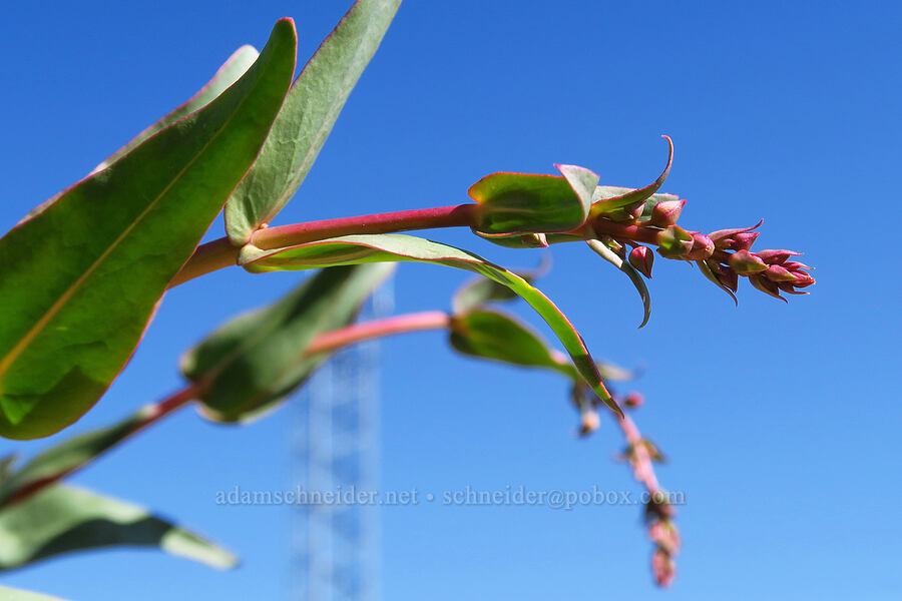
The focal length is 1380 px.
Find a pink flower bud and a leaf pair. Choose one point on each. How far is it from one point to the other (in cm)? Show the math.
Pink flower bud: at (732, 237), depth ≈ 14.9 cm
Leaf pair: at (428, 255), depth ≈ 15.1 cm
Offset across the image ≈ 3.3 cm
Depth offset = 15.1 - 14.9 = 0.2 cm
Total distance = √(offset across the image² + depth offset²) = √(3.3² + 0.2²) = 3.3 cm
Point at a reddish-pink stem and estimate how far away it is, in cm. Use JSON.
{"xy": [322, 231], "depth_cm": 15.7}
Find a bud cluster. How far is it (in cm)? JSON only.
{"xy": [710, 251], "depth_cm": 14.7}
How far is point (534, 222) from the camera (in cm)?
15.5
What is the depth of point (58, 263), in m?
0.16
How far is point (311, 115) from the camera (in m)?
0.17
